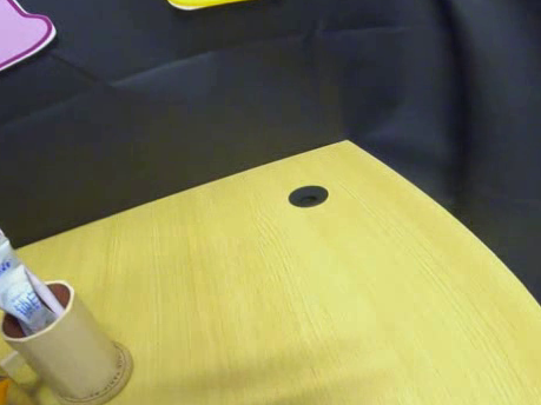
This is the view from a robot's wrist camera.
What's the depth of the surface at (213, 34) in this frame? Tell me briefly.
I'd say 46.3cm.
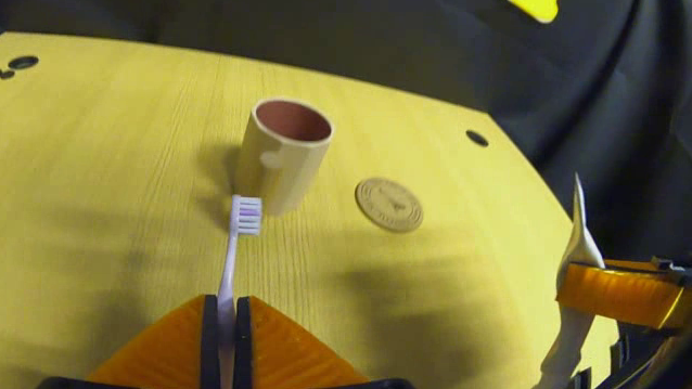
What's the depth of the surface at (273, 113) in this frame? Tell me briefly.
I'd say 32.3cm.
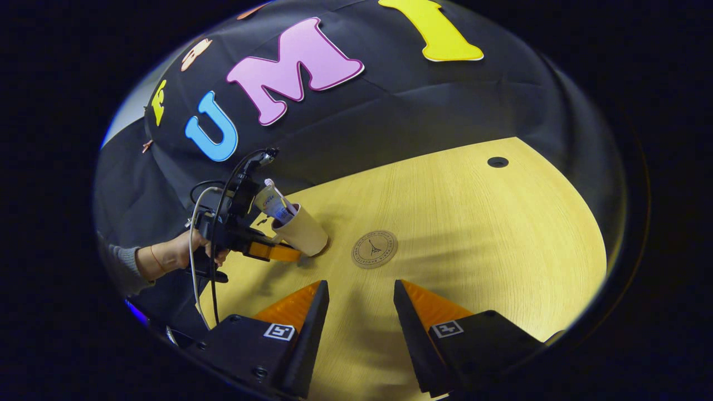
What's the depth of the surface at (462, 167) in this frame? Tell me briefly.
I'd say 36.4cm.
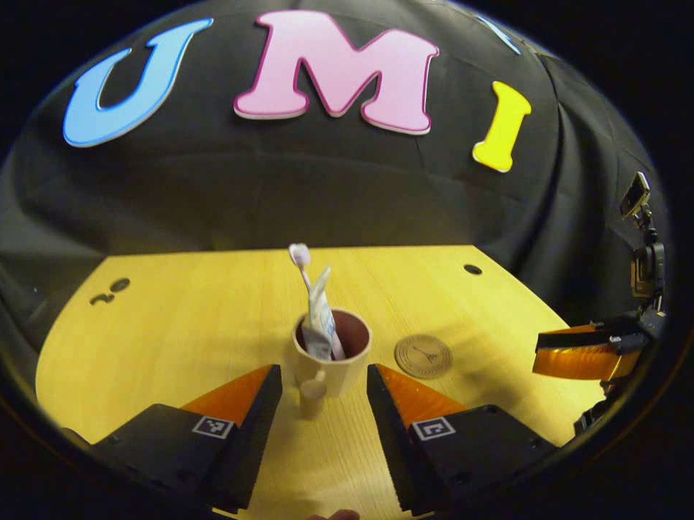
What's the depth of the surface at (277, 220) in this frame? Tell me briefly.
I'd say 44.2cm.
